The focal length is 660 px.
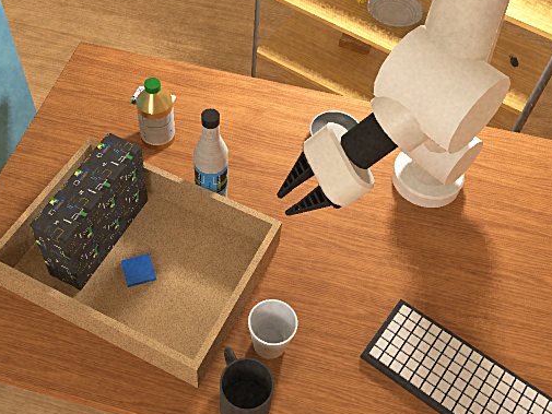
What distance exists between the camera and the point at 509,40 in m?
1.794

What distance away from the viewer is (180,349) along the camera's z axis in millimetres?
1074

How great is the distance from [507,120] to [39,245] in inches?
56.00

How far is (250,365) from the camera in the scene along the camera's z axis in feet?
3.265

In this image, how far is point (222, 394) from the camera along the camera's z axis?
94.5 centimetres

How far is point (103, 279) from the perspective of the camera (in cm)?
113.5

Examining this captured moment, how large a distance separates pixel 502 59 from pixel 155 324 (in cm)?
118.4

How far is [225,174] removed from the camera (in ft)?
3.844

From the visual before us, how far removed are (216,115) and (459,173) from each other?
0.472m

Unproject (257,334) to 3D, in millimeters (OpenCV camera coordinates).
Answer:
(-31, 212, 1097)

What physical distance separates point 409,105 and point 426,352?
507 millimetres

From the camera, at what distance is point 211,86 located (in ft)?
4.666

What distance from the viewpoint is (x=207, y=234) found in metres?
1.203

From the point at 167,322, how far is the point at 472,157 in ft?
2.047

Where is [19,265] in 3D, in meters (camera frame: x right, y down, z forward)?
(-0.448, 0.103, 1.137)

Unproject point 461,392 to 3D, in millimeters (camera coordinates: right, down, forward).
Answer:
(293, 293, 1057)

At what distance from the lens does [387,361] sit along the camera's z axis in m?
1.075

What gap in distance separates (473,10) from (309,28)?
1.456 m
